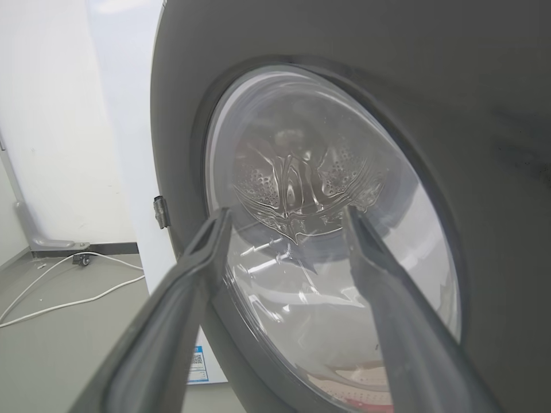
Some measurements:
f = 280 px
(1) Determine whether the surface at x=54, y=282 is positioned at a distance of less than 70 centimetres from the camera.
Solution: No
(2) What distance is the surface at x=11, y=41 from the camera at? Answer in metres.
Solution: 0.847 metres
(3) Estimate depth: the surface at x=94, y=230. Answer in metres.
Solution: 1.118 metres
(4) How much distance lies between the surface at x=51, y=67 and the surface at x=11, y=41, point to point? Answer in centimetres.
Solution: 13.6 centimetres
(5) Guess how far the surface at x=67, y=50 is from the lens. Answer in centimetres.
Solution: 86.4 centimetres
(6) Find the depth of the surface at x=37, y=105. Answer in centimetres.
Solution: 92.7 centimetres
